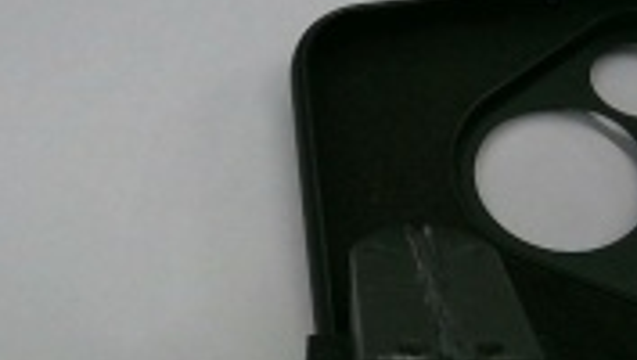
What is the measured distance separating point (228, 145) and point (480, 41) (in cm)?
4.8

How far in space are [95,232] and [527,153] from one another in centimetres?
7.3

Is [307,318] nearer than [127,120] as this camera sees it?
Yes

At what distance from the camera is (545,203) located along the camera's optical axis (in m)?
0.126

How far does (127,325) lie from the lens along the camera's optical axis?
0.119 metres

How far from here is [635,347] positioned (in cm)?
9.8

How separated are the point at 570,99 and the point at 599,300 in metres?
0.047

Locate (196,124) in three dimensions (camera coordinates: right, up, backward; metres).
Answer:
(-0.021, 0.010, -0.140)

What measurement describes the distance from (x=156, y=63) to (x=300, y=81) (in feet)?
0.097

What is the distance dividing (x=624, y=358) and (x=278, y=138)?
2.67 inches

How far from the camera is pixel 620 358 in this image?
97mm

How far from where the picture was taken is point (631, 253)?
12.0 centimetres

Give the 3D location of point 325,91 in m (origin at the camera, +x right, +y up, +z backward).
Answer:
(0.001, 0.015, -0.138)

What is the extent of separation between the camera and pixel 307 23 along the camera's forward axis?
0.152m

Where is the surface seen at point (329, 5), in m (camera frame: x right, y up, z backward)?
(0.002, 0.034, -0.155)

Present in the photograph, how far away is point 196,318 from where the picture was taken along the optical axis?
0.389 ft

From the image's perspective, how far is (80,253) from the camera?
4.97 inches

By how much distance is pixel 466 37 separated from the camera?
0.140 m
